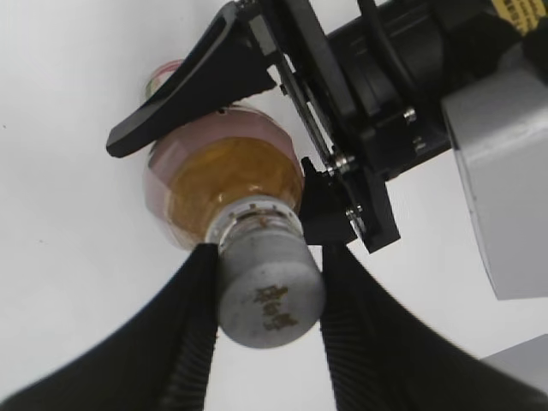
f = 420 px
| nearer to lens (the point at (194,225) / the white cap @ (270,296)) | white cap @ (270,296) |
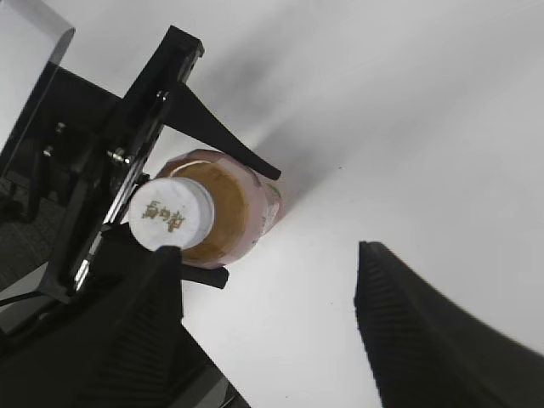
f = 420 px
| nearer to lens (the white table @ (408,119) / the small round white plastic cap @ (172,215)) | small round white plastic cap |
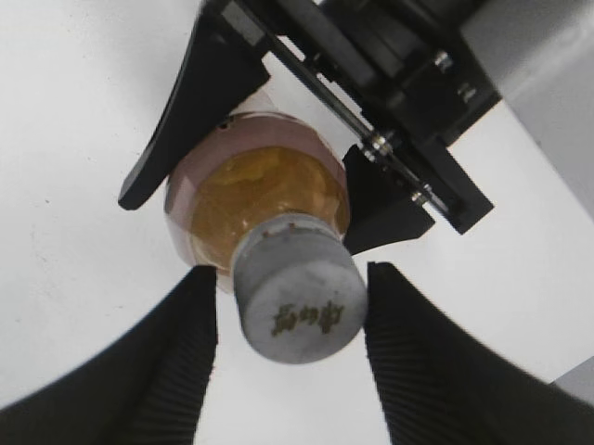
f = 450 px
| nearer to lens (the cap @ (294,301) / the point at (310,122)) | cap @ (294,301) |
